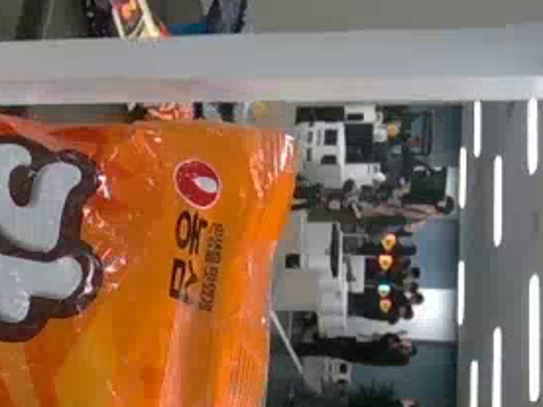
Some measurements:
distance between the point at [73, 54] and the point at [217, 22] (centimetres): 120.7
distance from camera to the point at [28, 148] (centimetres): 17.8
the point at [217, 22] depth estimate (centimetres): 142.3
farther item, the point at [44, 209] vs the point at [73, 54]: point at [73, 54]
true distance the point at [44, 209] to the point at [292, 284] (centimetres): 616.8
depth of the point at [256, 260] (centimetres): 18.6
